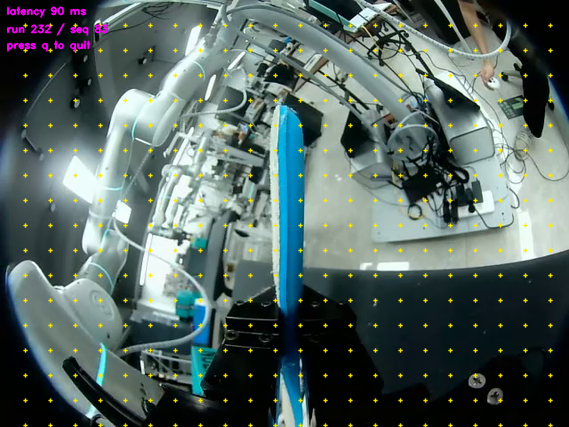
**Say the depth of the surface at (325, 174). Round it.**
1.7 m

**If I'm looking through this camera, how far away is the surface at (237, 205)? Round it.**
3.4 m

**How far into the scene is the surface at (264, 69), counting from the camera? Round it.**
3.3 m

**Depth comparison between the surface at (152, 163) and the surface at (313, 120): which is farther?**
the surface at (152, 163)

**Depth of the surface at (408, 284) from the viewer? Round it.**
0.2 m

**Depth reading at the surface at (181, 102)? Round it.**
0.4 m

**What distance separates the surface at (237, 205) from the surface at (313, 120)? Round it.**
2.1 m

